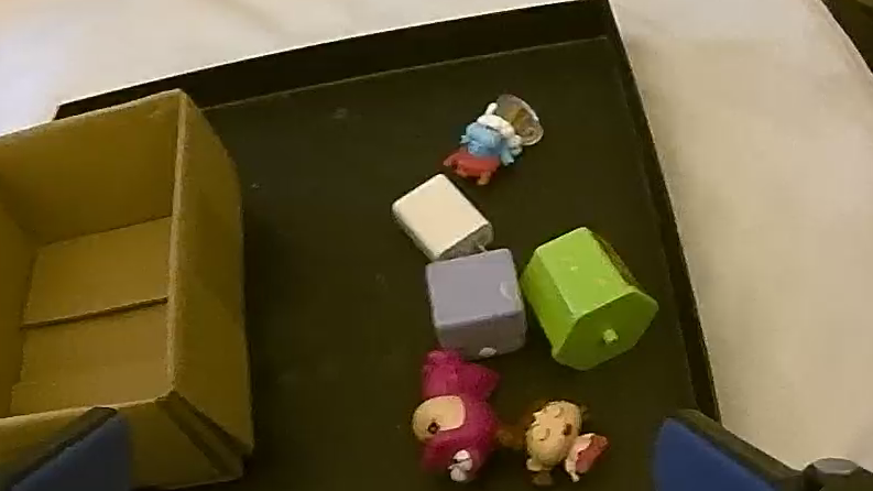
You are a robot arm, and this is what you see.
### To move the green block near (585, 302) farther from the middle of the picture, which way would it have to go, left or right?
Right.

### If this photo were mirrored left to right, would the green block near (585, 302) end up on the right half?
No.

